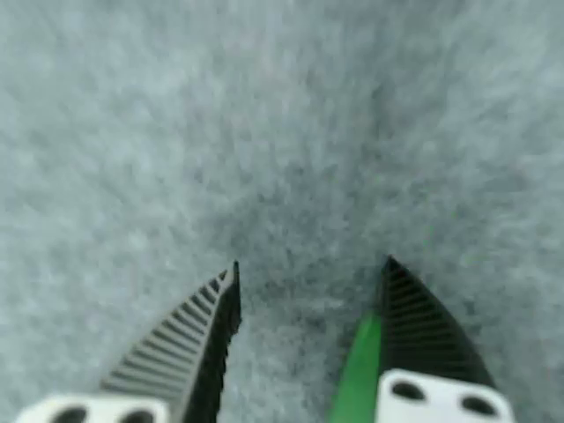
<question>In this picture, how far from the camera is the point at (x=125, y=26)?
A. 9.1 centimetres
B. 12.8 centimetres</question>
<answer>B</answer>
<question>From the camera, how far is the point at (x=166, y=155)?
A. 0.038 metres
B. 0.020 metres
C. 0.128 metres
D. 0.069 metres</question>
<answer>C</answer>
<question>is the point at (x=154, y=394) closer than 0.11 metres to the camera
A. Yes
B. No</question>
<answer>A</answer>
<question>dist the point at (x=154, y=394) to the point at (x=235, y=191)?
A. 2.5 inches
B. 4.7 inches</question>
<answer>A</answer>
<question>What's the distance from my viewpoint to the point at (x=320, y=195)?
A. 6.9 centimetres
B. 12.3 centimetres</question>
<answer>B</answer>
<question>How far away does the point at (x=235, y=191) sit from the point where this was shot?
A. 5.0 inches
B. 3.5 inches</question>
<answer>A</answer>
